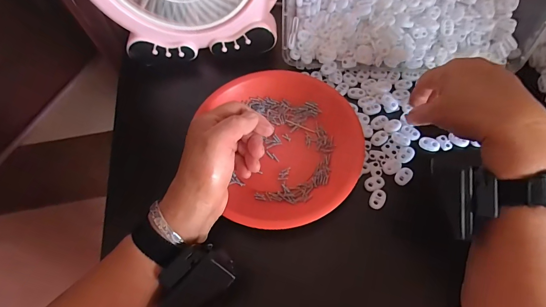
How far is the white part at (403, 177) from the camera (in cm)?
35.6
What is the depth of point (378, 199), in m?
0.34
